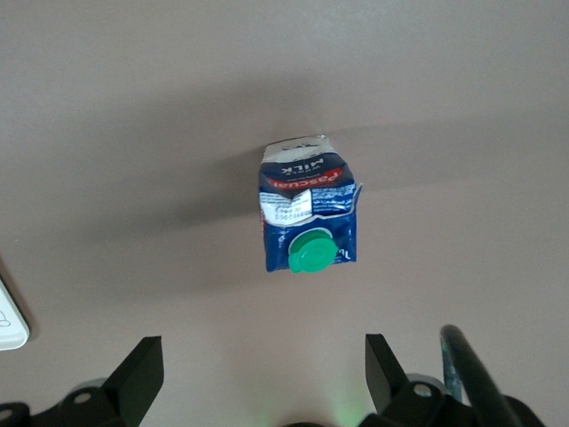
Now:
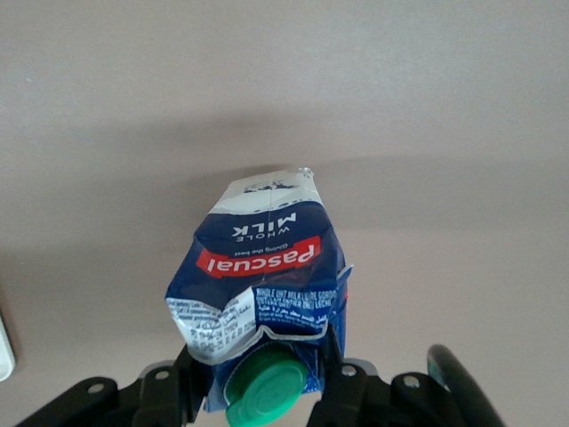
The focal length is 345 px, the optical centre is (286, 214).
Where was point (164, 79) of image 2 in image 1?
[116, 48]
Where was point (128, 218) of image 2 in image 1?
[107, 187]
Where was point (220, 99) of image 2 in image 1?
[172, 61]
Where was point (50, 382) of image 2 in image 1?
[66, 344]
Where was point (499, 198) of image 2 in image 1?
[453, 129]
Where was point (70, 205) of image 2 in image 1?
[52, 181]
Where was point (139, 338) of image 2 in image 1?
[137, 297]
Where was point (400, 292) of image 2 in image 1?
[370, 229]
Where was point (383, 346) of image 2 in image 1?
[361, 282]
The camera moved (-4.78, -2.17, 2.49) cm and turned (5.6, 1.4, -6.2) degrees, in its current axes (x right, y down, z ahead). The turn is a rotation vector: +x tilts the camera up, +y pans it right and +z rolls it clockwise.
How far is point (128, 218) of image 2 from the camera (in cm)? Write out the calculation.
In image 1: (107, 187)
Lens distortion: small
Without the rotation = (107, 187) rotated by (-5.6, -1.4, 6.2) degrees = (99, 201)
Shift in x = 99 - 128 = -29 px
Pixels from centre = 99 - 286 = -187 px
Depth = (focal length * move right - pixels from centre * move ahead) / shift = (345 * (-4.78) - (-187) * 2.49) / (-29) = (-1649.1 - (-465.63)) / (-29) = -1183.47 / (-29) = 40.8 cm
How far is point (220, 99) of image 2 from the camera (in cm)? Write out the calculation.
In image 1: (172, 61)
Lens distortion: small
Without the rotation = (172, 61) rotated by (-5.6, -1.4, 6.2) degrees = (182, 87)
Shift in x = 182 - 220 = -38 px
Pixels from centre = 182 - 286 = -104 px
Depth = (focal length * move right - pixels from centre * move ahead) / shift = (345 * (-4.78) - (-104) * 2.49) / (-38) = (-1649.1 - (-258.96)) / (-38) = -1390.14 / (-38) = 36.6 cm
